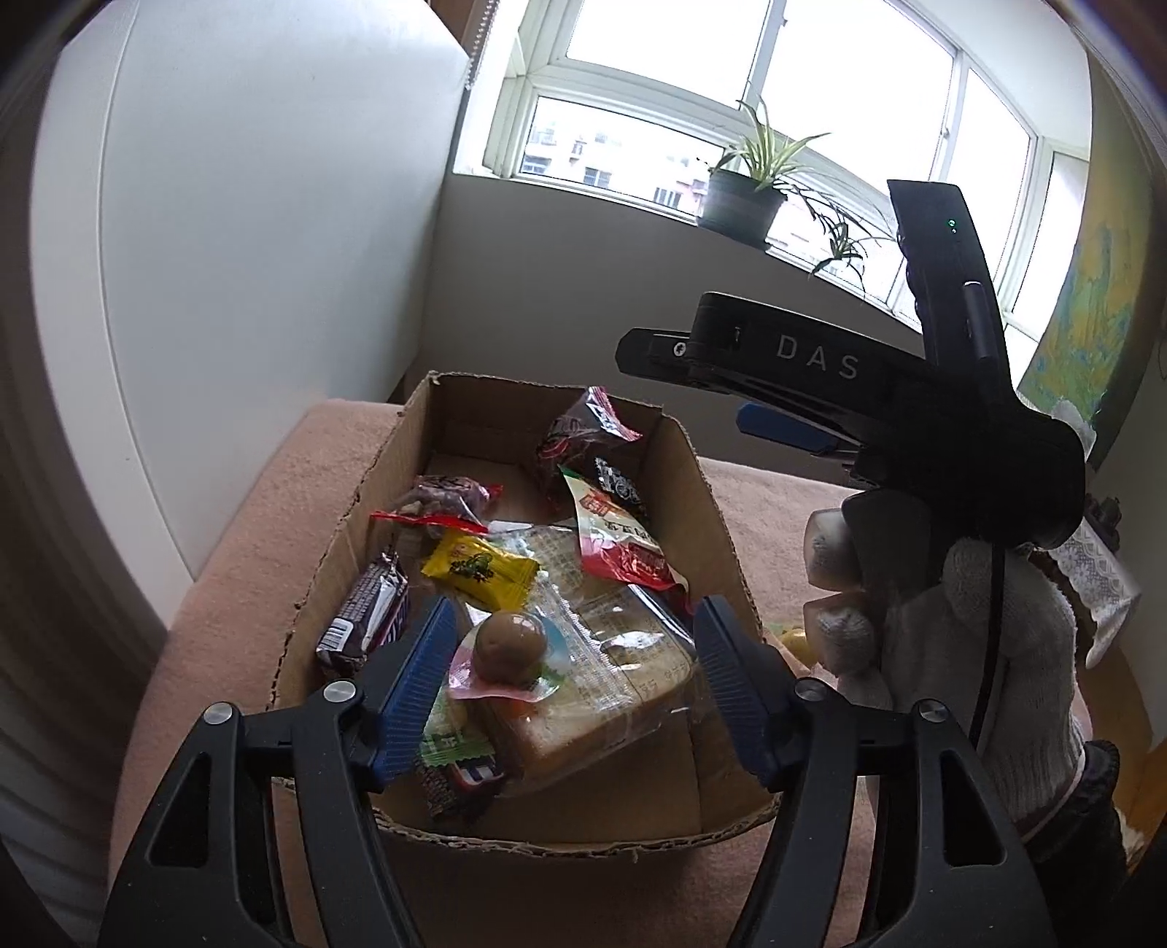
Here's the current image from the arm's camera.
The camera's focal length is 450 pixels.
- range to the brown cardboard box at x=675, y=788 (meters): 0.155
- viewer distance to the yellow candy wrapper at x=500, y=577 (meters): 0.179
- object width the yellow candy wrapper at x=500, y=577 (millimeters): 23
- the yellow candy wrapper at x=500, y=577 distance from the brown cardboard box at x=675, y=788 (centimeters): 11.9
